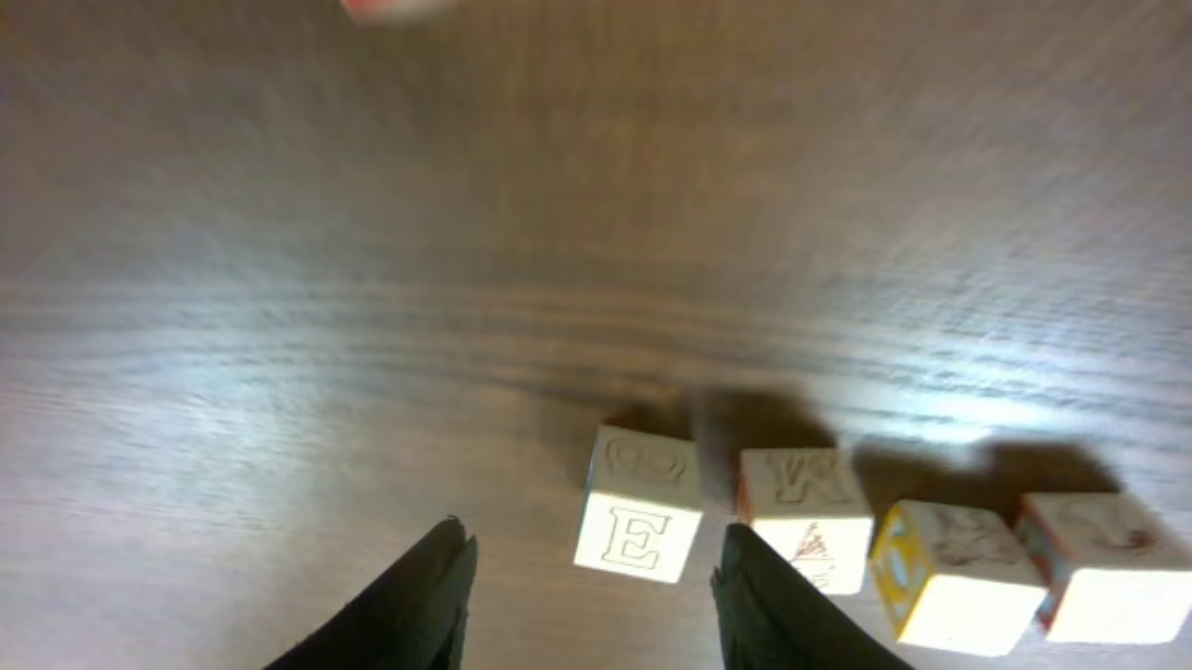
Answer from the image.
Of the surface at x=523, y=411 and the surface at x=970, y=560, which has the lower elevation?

the surface at x=523, y=411

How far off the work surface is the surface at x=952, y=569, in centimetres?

3 cm

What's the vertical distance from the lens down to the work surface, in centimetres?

15 cm

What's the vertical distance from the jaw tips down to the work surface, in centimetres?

8 cm

